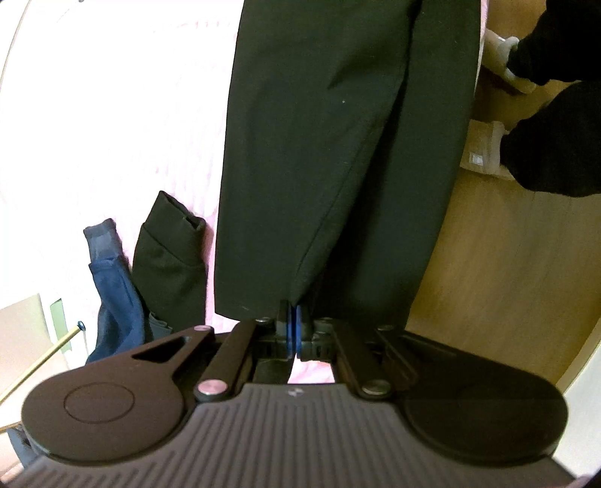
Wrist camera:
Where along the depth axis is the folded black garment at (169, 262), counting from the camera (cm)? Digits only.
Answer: 31.6
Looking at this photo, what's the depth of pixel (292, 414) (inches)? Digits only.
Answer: 2.1
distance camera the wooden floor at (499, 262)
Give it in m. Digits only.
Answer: 0.755
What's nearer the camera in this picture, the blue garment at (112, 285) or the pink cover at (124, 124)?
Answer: pink cover
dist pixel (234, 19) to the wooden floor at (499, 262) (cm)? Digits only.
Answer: 95.0
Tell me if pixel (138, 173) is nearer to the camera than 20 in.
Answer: Yes.
